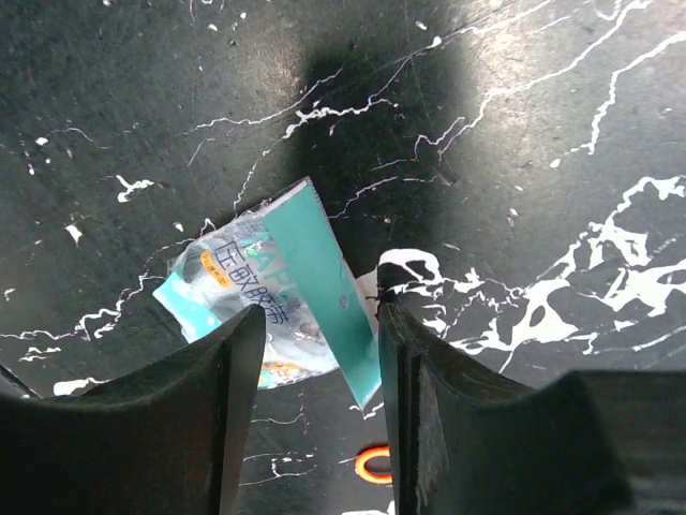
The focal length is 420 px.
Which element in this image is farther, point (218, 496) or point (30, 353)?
point (30, 353)

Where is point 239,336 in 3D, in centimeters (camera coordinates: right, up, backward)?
(-2.7, -2.0, -11.1)

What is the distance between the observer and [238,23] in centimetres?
11.1

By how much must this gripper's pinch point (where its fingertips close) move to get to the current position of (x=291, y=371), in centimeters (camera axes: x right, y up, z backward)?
(-1.2, -2.6, -1.5)

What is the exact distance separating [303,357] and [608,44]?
0.13m

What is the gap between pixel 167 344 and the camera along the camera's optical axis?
0.597 ft

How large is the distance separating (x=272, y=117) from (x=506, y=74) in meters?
0.07

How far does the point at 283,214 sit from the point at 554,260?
3.46 inches

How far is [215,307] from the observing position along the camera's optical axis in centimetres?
14.6

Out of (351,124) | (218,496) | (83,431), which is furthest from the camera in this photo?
(351,124)

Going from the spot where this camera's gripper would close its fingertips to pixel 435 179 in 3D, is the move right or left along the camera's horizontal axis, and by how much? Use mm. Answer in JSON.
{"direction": "right", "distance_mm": 36}

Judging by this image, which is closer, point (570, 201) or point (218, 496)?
point (218, 496)

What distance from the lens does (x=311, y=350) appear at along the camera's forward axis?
0.15m

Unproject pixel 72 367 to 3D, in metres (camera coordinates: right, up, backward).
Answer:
(-0.130, -0.051, -0.200)

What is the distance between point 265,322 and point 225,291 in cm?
1.7

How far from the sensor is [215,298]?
0.473 ft

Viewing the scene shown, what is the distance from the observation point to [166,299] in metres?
0.15

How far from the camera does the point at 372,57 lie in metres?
0.11

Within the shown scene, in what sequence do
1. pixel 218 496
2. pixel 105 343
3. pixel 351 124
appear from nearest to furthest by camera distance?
pixel 218 496, pixel 351 124, pixel 105 343

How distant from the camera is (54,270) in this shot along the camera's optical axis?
0.550 ft

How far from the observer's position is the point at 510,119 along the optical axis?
11.5 cm

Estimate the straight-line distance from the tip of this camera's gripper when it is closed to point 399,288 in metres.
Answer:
0.03

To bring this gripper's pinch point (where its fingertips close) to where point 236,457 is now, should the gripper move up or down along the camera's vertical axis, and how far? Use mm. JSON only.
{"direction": "down", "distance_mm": 33}

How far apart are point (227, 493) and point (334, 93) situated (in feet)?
0.35

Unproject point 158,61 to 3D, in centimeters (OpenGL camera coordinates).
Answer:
(-5.3, 5.7, -11.9)

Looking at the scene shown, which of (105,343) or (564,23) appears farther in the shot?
(105,343)

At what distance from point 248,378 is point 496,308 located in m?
0.09
